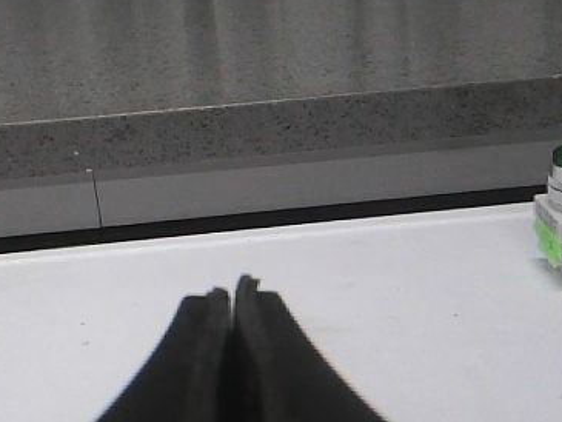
**Question:** In terms of distance from the camera, by what margin does the point at (x=174, y=80) exceed the point at (x=220, y=345) in cm?
**Answer:** approximately 44.7 cm

**Question:** At what distance from the camera does the point at (x=344, y=390) appear in cm?
**Answer:** approximately 9.0 cm

**Question:** Straight-line distance, the point at (x=83, y=328) to the point at (x=220, y=345) in cm?
**Answer:** approximately 35.9 cm

**Question:** I'd like the distance from the camera to the point at (x=185, y=214). (in cm)
**Answer:** approximately 54.8 cm

**Question:** Distance between the point at (x=559, y=105) and the point at (x=93, y=304) please
(in cm)
**Answer:** approximately 33.8 cm

**Question:** how far is it the point at (x=344, y=390) to the point at (x=174, y=80)
(in cm)
**Answer:** approximately 48.8 cm

**Question:** Estimate how far from the lens the point at (x=83, y=328) is. (in cm)
**Answer:** approximately 44.7 cm

**Question:** Checking: how far is the point at (x=93, y=304) from my camera right now in cm?
**Answer:** approximately 46.9 cm

